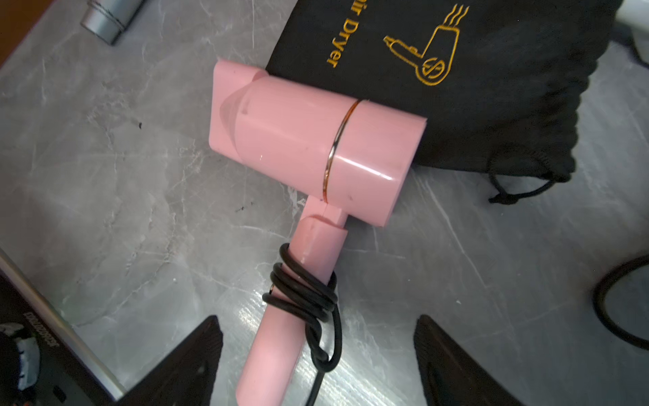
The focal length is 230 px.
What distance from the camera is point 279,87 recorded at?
0.478ft

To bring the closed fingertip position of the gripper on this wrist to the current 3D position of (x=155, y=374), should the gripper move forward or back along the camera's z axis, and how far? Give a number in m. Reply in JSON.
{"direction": "back", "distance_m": 0.029}

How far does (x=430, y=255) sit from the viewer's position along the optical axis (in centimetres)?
17.3

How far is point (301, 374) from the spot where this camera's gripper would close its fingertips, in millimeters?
105

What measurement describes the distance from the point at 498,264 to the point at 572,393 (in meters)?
0.082

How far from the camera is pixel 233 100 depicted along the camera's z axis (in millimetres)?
160

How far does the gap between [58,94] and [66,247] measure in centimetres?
16.1

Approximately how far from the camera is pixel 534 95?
0.164m

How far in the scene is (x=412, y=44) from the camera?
20.1 centimetres

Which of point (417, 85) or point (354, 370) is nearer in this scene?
point (354, 370)

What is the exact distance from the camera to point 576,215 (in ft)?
0.543

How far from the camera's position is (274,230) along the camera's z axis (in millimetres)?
192

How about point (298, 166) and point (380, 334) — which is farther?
point (380, 334)

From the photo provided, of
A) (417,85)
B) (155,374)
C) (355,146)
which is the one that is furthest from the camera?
(417,85)

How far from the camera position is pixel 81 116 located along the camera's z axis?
240 mm

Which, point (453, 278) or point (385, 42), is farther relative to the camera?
point (385, 42)

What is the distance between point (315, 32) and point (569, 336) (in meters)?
0.295

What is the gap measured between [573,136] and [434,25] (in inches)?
5.26

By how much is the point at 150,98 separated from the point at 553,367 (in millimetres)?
393

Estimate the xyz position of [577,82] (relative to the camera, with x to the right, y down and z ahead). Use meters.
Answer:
(0.174, -0.072, 0.152)

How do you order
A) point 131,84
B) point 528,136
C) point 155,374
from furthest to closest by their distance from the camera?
point 131,84 → point 528,136 → point 155,374

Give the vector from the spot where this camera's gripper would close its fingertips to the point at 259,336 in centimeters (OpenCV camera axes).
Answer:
(-3.8, 3.2, 5.1)

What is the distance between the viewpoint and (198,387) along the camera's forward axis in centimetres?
8.1

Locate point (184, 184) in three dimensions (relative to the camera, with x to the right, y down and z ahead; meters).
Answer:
(-0.123, -0.012, 0.211)

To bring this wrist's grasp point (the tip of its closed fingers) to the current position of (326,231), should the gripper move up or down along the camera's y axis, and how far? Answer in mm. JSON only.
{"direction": "up", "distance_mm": 31}

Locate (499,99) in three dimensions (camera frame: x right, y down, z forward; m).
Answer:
(0.140, -0.070, 0.173)

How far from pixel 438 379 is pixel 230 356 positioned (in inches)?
6.26
